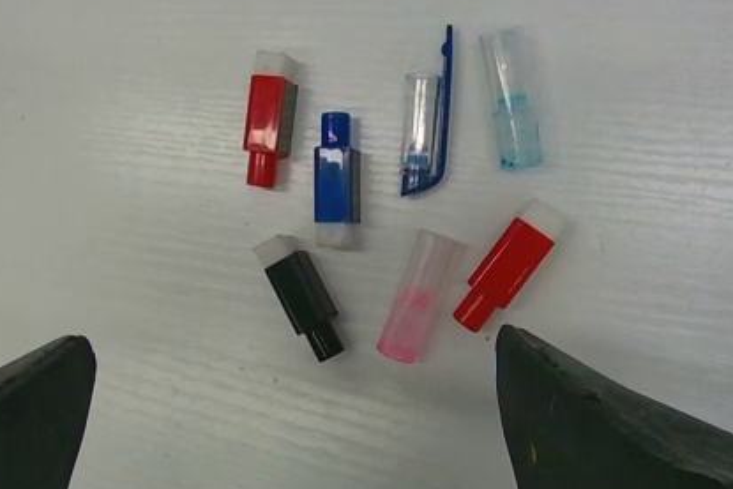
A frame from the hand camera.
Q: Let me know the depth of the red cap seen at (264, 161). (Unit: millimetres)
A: approx. 211 millimetres
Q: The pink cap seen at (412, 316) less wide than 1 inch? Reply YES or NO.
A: YES
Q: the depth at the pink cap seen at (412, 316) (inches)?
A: approx. 7.9 inches
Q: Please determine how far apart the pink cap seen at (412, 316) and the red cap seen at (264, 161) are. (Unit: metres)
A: approx. 0.064 metres
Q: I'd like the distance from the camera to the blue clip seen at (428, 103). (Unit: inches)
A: approx. 7.9 inches
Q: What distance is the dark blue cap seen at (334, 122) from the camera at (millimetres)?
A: approx. 204 millimetres
